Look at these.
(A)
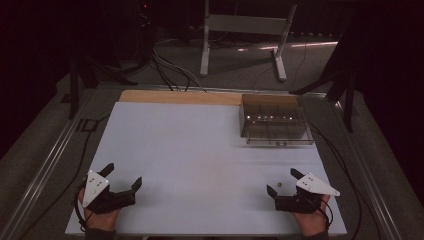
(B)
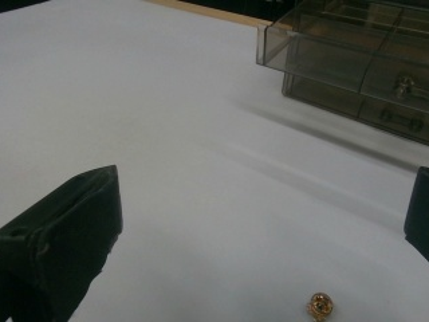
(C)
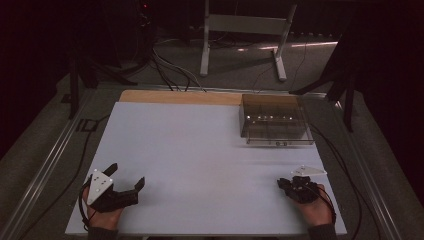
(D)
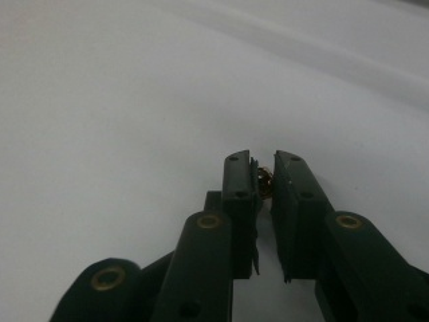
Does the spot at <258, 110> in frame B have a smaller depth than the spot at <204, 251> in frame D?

no

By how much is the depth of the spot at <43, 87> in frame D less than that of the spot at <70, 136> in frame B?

11.8 cm

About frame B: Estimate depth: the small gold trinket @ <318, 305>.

~15.2 cm

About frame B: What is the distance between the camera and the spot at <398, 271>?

~17.1 cm

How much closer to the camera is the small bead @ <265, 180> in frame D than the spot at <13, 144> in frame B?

16.5 cm

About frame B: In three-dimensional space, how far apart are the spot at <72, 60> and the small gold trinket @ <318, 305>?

~39.2 cm

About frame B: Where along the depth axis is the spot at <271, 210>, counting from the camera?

~20.7 cm

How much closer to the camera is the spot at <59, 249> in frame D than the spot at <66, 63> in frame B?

25.9 cm

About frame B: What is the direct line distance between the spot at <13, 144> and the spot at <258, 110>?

~22.6 cm

